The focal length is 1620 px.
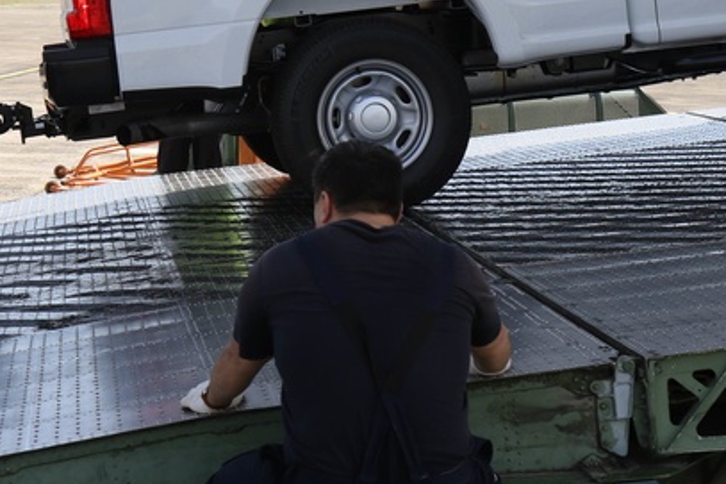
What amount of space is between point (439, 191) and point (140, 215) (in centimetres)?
133

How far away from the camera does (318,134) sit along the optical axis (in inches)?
237

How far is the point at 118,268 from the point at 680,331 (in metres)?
2.41

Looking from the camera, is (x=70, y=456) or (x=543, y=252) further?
(x=543, y=252)

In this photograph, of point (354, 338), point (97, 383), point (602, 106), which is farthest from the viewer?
point (602, 106)

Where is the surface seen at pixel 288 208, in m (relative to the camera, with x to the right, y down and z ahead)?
(-0.31, -0.14, 6.71)

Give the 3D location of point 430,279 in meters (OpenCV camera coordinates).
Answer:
(0.15, 0.08, 3.64)

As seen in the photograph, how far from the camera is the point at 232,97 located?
20.3 feet

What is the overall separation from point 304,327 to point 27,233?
3.75 meters

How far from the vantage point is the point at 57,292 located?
5.74 metres

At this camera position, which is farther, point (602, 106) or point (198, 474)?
point (602, 106)

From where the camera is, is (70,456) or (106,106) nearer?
(70,456)

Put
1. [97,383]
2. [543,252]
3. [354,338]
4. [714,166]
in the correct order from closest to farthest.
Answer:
[354,338] → [97,383] → [543,252] → [714,166]

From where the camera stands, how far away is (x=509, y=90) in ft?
22.1

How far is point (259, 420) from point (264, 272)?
0.50 metres

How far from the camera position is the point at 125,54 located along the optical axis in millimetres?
5811

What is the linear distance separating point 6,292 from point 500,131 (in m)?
5.42

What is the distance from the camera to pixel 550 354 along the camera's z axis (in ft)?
13.7

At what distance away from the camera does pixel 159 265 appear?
5.93 m

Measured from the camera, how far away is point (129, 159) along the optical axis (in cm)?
1095

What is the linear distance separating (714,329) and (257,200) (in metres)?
3.11

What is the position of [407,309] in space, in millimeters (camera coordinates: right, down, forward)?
(95, 147, 3600)

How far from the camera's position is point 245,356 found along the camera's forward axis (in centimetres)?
379
